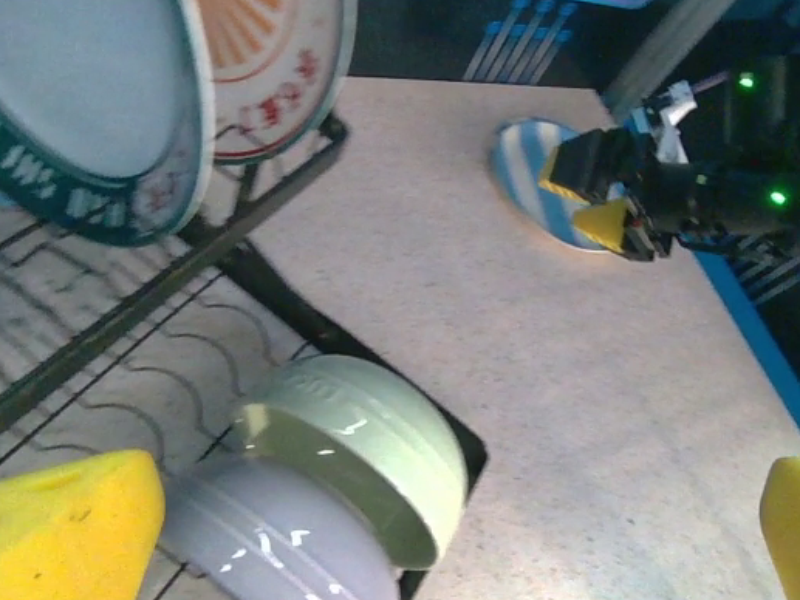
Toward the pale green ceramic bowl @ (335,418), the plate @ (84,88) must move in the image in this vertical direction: down.
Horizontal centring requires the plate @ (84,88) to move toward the right.
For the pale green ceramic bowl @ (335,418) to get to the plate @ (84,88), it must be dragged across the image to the left.
